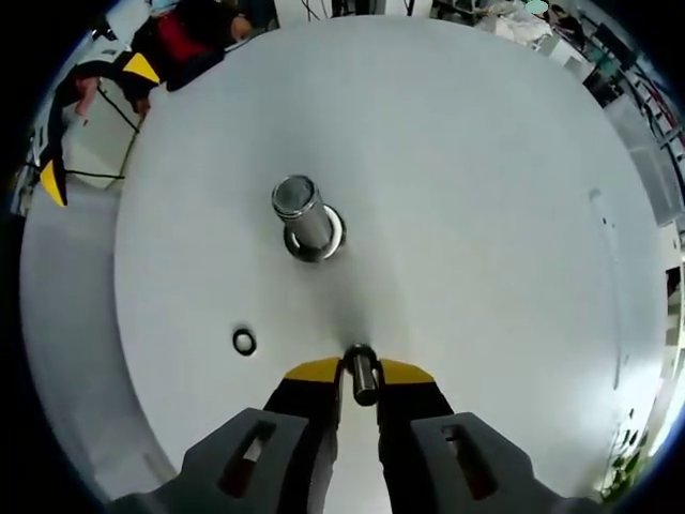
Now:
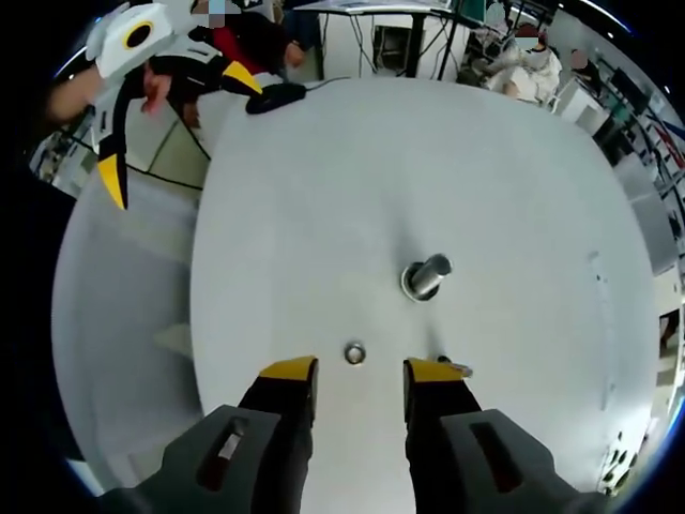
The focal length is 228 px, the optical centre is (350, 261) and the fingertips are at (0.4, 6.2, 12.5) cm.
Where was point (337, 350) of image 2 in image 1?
[225, 337]
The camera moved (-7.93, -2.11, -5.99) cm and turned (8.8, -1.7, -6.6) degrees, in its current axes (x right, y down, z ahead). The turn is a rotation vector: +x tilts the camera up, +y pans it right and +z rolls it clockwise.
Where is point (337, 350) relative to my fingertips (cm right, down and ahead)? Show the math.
In image 1: (225, 337)
Lens distortion: too large to triangulate
Depth ≈ 18.9 cm
Right of the camera ≈ -1.1 cm
Down from the camera ≈ 7.8 cm
Offset = (right, down, depth) − fingertips = (-1.1, 7.8, 18.9) − (0.4, 6.2, 12.5) = (-1.5, 1.6, 6.4) cm
Would the fingertips close on that exact spot? no
